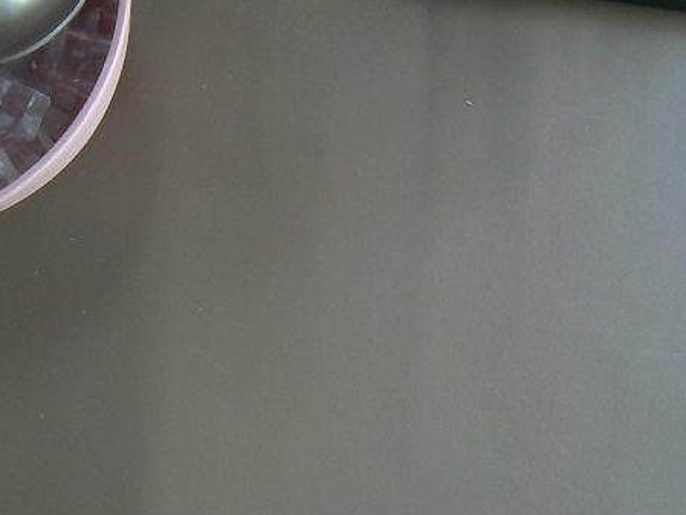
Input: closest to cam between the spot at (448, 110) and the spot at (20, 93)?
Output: The spot at (20, 93).
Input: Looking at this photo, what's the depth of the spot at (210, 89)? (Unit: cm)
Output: About 36 centimeters.
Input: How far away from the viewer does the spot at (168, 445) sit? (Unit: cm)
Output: About 35 centimeters.
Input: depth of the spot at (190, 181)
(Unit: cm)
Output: About 36 centimeters.
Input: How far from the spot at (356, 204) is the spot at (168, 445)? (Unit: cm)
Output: About 16 centimeters.
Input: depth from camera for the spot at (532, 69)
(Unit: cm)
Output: About 38 centimeters.
